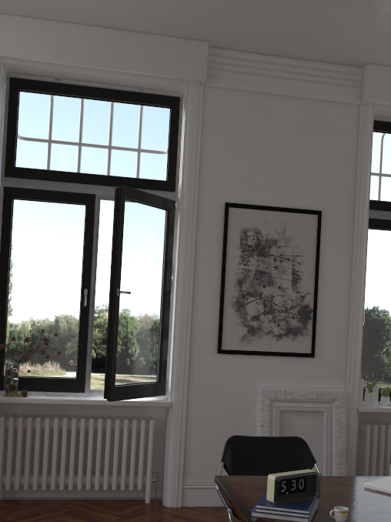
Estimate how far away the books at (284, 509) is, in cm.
323.5
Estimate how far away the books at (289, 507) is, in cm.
323.5
